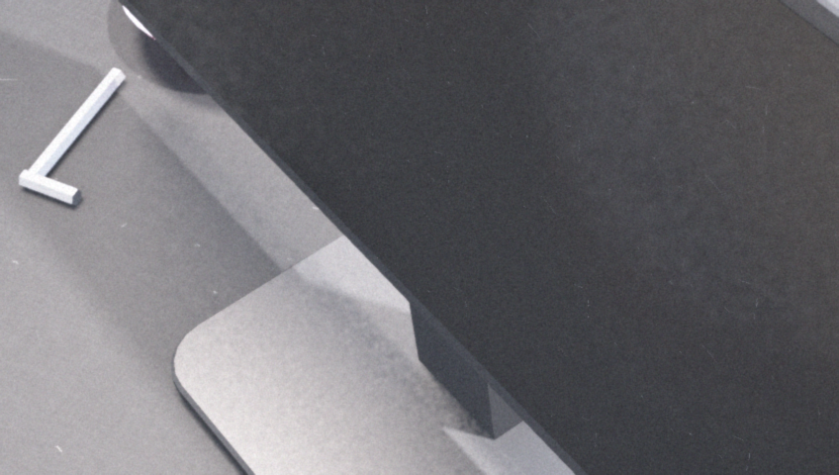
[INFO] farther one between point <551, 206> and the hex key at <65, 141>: hex key at <65, 141>
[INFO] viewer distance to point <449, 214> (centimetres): 71.3
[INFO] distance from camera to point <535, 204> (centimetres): 64.1
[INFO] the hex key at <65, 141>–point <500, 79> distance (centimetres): 42.3
